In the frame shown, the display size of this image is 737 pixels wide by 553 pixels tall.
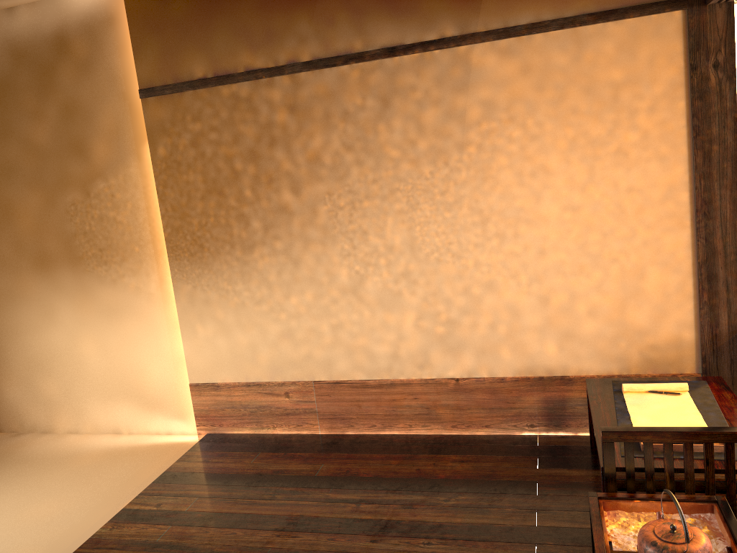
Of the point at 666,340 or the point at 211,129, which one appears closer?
the point at 666,340

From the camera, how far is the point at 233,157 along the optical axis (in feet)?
11.5

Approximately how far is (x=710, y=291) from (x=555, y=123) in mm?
1069

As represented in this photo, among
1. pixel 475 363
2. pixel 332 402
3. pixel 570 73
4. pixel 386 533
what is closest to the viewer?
pixel 386 533

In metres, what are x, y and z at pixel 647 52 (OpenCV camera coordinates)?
(1.26, -0.93, 2.89)

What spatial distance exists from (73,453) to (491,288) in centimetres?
272

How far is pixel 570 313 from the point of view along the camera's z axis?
10.5 ft

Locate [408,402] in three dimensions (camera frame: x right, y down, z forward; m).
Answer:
(0.22, 0.79, 3.49)

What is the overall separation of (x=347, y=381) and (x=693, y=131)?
7.02 ft

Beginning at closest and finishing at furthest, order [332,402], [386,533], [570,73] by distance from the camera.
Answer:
[386,533] → [570,73] → [332,402]

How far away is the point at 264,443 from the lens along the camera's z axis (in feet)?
11.9

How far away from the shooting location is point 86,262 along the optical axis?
3.95 metres

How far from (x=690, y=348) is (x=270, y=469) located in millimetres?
2178

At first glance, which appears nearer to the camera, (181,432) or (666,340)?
(666,340)

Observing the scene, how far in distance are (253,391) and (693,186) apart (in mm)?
2564

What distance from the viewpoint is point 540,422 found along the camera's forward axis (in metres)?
3.32

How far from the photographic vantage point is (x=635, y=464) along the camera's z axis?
229 centimetres

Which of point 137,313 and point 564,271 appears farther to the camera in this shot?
point 137,313

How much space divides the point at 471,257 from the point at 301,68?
1314 mm

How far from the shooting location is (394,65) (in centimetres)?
319

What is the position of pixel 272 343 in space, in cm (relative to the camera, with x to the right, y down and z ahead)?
(-55, 49, 366)

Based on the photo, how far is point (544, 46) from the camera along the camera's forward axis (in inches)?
118

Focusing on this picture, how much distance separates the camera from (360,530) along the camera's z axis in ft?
8.76
